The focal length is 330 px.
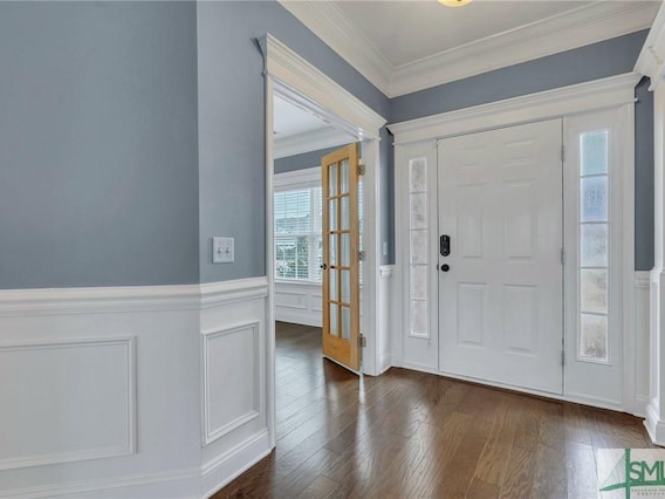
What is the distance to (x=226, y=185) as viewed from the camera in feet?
5.49

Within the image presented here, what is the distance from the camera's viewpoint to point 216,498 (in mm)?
1532

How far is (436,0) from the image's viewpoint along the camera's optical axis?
2.12 m

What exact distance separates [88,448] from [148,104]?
58.9 inches

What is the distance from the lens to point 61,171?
4.59ft

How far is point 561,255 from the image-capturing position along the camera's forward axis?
239 centimetres

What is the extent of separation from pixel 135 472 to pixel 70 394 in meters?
0.44

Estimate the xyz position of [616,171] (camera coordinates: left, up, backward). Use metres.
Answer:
(-1.93, 0.53, -2.21)

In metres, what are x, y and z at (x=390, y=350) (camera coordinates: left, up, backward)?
(-0.55, -0.96, -3.15)

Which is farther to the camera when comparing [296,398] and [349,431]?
[296,398]

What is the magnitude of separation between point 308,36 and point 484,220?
1.89 meters

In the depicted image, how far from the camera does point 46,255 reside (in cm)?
138

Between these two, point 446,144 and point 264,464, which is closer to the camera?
point 264,464

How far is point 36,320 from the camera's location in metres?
1.38

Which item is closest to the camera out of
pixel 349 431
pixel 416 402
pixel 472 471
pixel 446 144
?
pixel 472 471

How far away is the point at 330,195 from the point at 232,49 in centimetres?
185

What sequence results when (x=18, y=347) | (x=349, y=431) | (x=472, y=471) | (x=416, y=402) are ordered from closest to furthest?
(x=18, y=347) → (x=472, y=471) → (x=349, y=431) → (x=416, y=402)

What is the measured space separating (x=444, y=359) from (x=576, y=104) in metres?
2.21

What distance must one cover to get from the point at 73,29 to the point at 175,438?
180 centimetres

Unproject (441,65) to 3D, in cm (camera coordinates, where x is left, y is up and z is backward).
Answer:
(-93, 157, -281)

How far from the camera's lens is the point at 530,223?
98.5 inches

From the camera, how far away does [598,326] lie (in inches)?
90.8

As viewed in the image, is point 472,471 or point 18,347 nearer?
point 18,347
